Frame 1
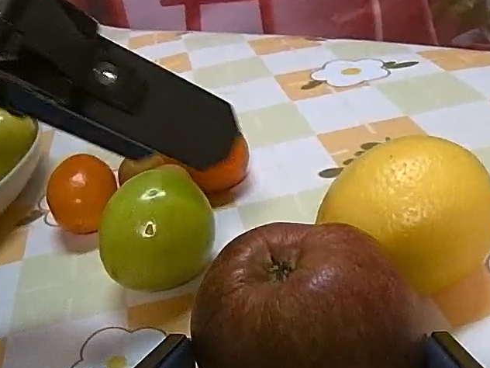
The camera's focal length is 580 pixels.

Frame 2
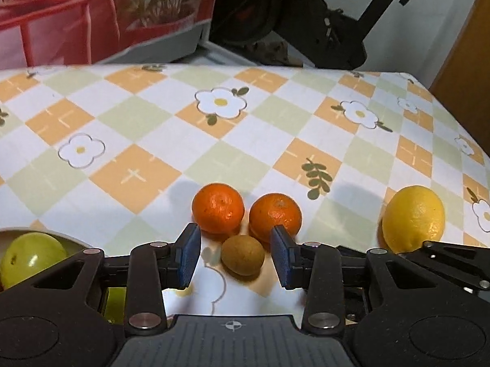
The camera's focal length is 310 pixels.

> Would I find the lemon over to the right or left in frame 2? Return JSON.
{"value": "right"}
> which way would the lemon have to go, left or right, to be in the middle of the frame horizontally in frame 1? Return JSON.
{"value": "left"}
